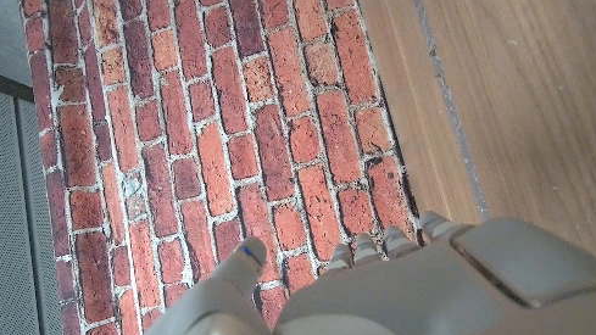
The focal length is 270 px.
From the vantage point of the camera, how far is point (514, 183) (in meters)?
0.181

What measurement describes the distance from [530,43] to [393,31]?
279 millimetres

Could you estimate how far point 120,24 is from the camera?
2.396 feet

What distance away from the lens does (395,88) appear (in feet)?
1.499

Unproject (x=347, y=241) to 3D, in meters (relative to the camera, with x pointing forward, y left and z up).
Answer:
(0.513, -0.099, -0.135)

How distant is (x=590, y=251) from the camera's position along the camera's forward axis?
0.128 metres

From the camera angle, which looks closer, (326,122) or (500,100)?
(500,100)

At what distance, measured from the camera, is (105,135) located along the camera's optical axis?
707mm

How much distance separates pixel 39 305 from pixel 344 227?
1.480 m

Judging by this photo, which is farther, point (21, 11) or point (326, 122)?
point (21, 11)

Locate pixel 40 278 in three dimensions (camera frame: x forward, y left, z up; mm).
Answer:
(1284, 1138, -461)

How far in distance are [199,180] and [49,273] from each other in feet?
4.023

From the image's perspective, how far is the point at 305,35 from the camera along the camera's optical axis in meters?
0.605

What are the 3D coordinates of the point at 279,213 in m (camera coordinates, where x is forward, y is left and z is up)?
(0.554, 0.035, -0.089)

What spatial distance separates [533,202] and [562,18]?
0.101 metres

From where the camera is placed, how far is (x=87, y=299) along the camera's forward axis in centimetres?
63.0

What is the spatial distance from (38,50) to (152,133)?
15.09 inches

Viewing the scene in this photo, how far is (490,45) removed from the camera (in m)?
0.180

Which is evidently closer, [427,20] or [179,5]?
[427,20]

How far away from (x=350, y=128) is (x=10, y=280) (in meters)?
1.539

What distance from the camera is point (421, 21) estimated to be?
0.951ft

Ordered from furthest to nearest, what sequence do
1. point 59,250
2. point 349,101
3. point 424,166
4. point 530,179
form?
point 59,250
point 349,101
point 424,166
point 530,179

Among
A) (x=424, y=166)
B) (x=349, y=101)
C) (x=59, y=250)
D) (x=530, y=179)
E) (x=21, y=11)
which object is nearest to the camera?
(x=530, y=179)
